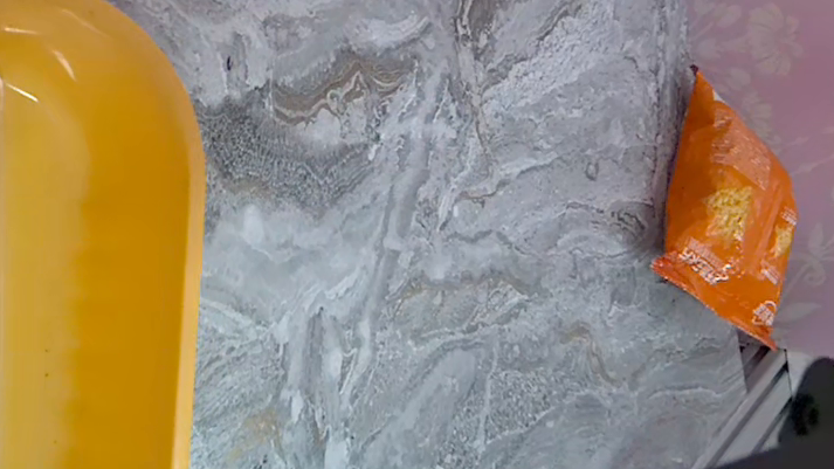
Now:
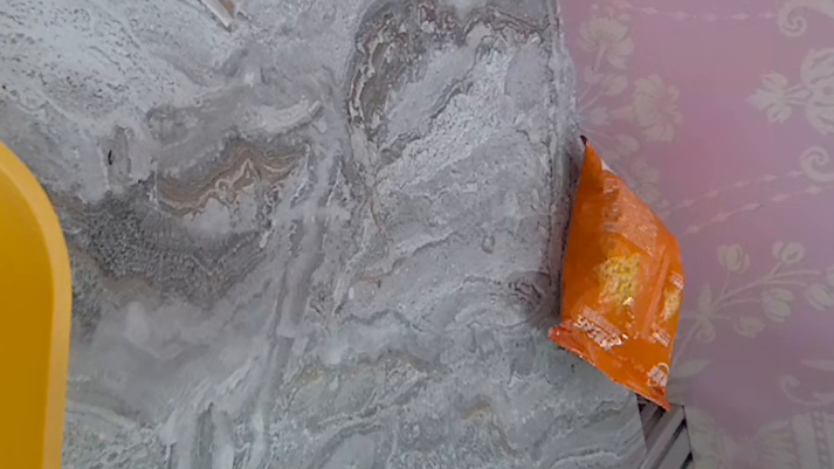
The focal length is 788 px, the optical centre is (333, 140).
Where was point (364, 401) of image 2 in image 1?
[466, 318]
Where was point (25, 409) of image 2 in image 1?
[162, 289]
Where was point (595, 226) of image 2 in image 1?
[705, 157]
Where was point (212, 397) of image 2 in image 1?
[322, 301]
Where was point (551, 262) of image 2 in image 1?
[655, 194]
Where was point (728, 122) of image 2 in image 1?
out of view
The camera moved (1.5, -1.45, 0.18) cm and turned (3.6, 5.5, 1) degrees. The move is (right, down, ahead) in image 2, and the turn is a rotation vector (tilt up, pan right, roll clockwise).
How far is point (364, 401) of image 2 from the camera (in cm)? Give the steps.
Match in image 1: (466, 318)
Lens distortion: small, but non-square pixels can throw off triangulation
Estimated depth ≈ 39.9 cm
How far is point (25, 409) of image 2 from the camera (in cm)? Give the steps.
Match in image 1: (162, 289)
Lens distortion: small, but non-square pixels can throw off triangulation
Estimated depth ≈ 22.2 cm
